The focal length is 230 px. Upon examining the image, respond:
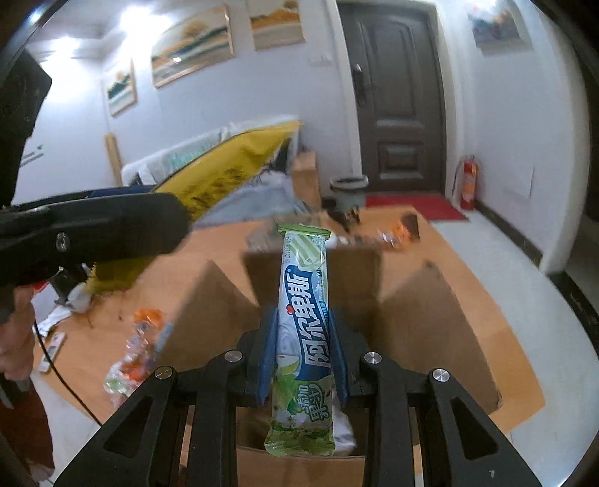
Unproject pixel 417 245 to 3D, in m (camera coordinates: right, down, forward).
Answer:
(0.281, -0.023, 0.495)

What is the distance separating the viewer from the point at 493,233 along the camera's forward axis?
1.257m

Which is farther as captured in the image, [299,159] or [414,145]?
[414,145]

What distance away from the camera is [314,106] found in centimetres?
146.9

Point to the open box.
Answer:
[423,318]

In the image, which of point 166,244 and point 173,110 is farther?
point 173,110

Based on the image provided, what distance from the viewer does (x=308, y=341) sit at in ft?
0.337

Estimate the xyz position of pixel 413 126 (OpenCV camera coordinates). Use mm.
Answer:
(1027, -1149, 1638)

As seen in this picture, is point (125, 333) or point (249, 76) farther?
point (249, 76)

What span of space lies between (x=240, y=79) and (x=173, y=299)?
5.648 feet

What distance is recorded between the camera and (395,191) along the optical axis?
199.6 centimetres

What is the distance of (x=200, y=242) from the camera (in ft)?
2.218

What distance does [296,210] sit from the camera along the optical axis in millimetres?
1110

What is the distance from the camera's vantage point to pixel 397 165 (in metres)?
1.855

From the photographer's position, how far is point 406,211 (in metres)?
0.647

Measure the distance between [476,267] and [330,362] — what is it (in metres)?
1.379

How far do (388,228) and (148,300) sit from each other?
24.85 inches

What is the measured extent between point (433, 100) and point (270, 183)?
167.6 cm
